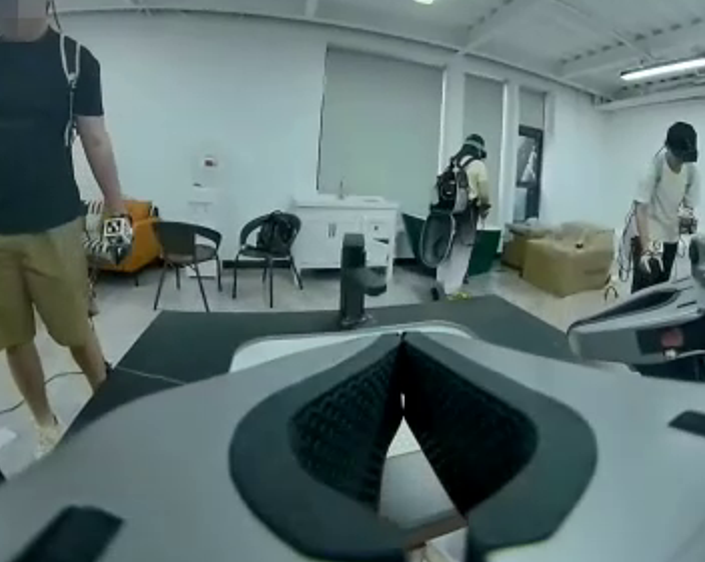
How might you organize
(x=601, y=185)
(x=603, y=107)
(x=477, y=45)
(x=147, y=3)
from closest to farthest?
(x=147, y=3) < (x=477, y=45) < (x=603, y=107) < (x=601, y=185)

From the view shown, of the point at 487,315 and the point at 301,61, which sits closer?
the point at 487,315

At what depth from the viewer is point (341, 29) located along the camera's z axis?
258.0 cm

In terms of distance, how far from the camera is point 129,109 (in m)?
2.391

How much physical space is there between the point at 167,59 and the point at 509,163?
436.7 centimetres

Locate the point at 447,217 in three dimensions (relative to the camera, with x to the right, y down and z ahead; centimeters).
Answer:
(75.7, -49.1, 229.4)

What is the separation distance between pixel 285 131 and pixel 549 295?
313.8 cm

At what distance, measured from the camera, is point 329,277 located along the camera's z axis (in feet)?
10.379

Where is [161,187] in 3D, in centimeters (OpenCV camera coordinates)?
(-194.5, -83.1, 273.2)

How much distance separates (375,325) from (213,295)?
2.276m

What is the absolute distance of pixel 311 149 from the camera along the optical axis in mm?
2979

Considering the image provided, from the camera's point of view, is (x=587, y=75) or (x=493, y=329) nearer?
(x=493, y=329)

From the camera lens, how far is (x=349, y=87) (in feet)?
9.522

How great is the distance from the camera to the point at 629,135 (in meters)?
3.201

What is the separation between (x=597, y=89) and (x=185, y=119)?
5.700m

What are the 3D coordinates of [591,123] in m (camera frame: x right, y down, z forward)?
(3.860, -2.328, 3.478)

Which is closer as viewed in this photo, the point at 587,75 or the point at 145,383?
the point at 145,383

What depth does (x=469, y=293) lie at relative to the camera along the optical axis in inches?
109.61

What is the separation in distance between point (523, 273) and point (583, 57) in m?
3.043

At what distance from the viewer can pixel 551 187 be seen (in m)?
3.721

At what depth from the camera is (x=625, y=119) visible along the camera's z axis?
3.172 meters

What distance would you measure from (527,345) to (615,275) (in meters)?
3.425

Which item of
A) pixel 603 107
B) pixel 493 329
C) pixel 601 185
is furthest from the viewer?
pixel 601 185
